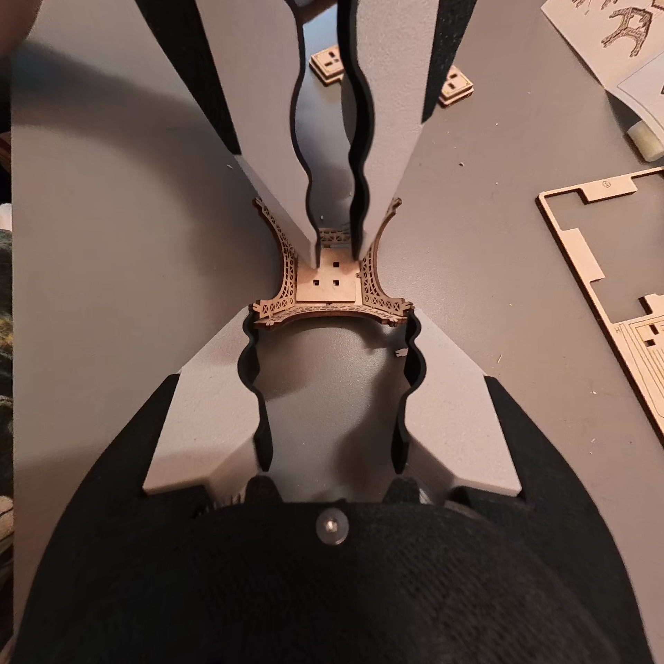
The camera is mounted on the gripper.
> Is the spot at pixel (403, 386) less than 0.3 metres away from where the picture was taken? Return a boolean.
true
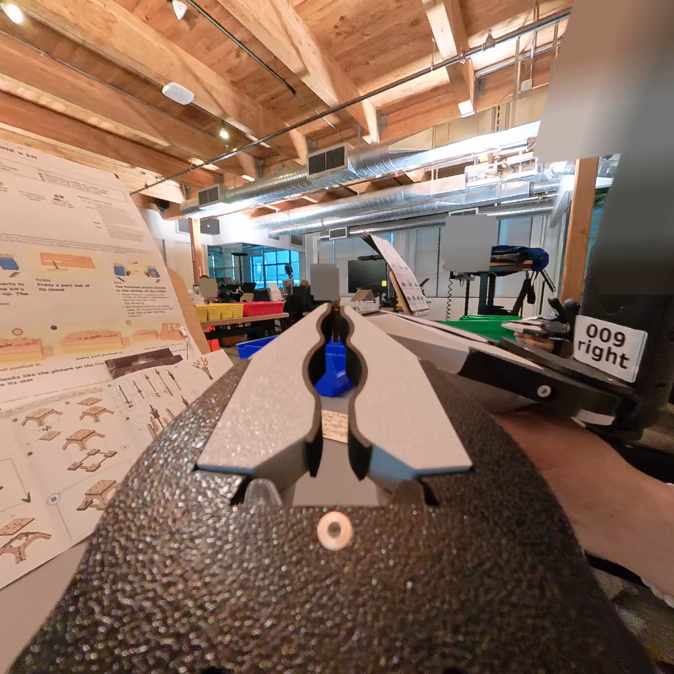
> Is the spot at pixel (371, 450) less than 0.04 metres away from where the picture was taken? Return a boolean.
false
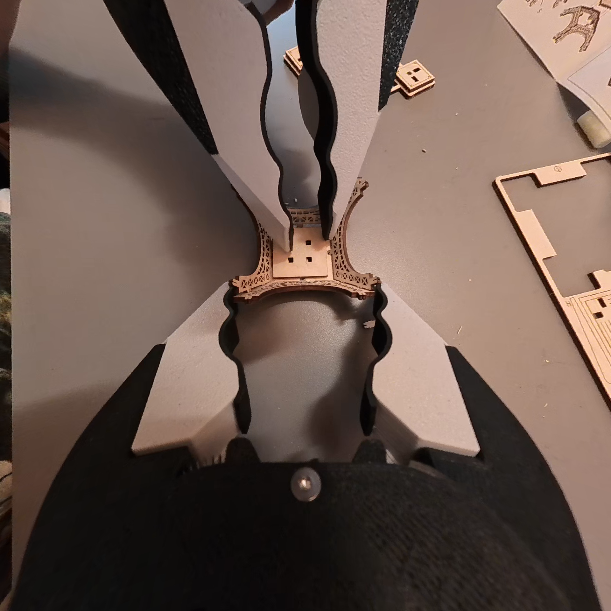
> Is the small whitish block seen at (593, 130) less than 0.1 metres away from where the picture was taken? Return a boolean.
false
